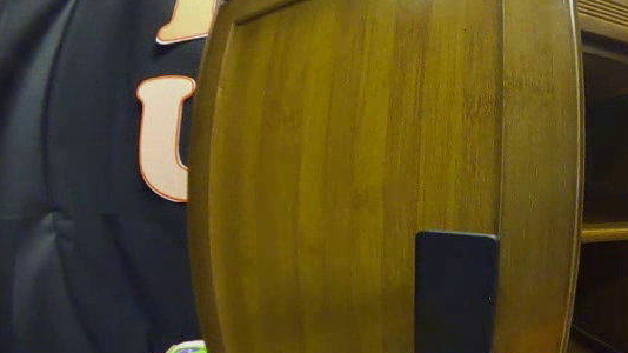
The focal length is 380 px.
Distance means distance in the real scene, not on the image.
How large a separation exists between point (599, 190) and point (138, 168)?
3.297ft

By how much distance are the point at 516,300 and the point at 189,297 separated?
0.923 m

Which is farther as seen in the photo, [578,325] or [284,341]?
[578,325]

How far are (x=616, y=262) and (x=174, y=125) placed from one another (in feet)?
3.188

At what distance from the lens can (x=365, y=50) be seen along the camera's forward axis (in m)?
0.207

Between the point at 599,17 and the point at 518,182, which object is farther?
the point at 599,17

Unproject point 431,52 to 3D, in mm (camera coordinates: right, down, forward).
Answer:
(57, -75, 180)

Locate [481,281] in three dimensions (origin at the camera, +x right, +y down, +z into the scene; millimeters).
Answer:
(55, 41, 113)

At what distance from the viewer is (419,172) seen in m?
0.182

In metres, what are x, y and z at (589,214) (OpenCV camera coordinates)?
(0.449, 0.070, 0.495)

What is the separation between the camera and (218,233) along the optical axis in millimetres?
297

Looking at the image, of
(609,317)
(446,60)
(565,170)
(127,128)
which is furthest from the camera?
(127,128)

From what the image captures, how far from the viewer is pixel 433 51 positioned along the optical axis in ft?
0.588

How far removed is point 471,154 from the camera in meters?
0.166

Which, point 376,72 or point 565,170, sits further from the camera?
point 376,72

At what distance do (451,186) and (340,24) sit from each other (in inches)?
5.29

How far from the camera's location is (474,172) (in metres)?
0.164

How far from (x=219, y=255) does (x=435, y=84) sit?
219 millimetres

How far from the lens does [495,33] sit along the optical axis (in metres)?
0.158

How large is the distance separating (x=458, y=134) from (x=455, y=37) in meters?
0.059

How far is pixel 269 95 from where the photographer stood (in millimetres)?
263

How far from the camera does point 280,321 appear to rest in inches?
9.88

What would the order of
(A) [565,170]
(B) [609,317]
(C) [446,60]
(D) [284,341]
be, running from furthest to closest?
(B) [609,317] → (D) [284,341] → (C) [446,60] → (A) [565,170]
